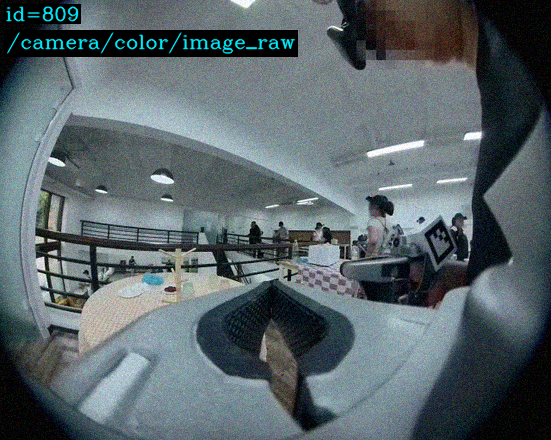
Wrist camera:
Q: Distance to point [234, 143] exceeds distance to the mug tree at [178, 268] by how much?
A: around 1.18 m
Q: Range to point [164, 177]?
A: around 2.15 m
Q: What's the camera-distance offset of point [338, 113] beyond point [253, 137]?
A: around 0.31 m
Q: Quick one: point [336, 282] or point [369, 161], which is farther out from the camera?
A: point [369, 161]
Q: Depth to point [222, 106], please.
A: around 1.43 m
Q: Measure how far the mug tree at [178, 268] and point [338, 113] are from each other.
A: around 3.42 m
